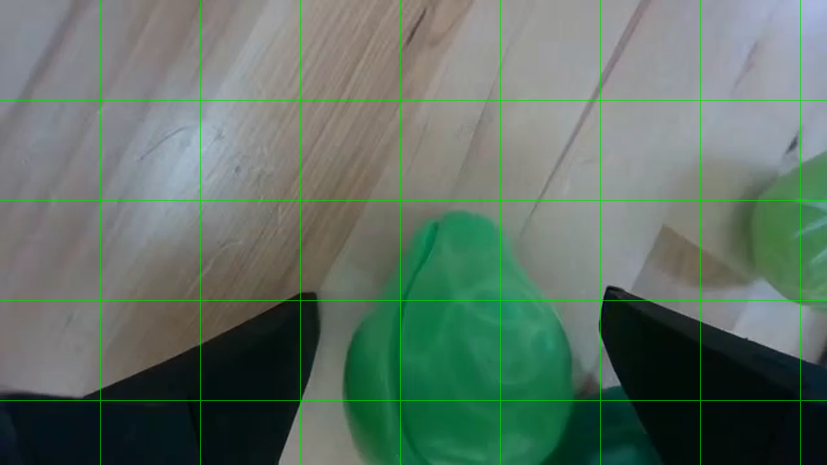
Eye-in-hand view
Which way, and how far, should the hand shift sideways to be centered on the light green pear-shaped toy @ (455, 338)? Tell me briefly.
0.003 m to the left, roughly.
